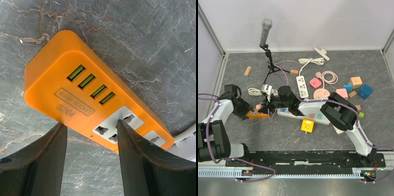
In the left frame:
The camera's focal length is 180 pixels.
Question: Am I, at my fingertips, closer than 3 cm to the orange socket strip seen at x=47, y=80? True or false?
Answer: false

